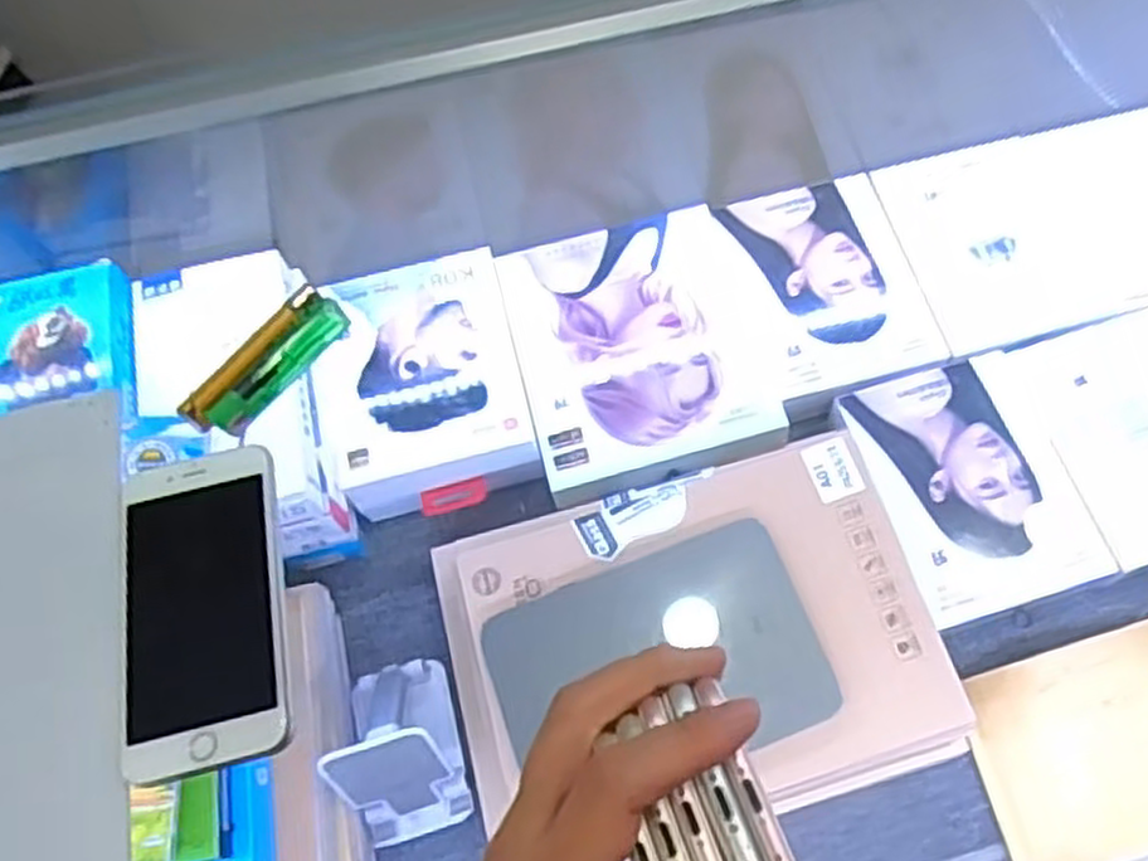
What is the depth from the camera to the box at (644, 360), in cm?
71.8
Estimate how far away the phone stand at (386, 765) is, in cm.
59.7
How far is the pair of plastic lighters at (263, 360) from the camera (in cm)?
44.1
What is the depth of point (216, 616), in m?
0.39
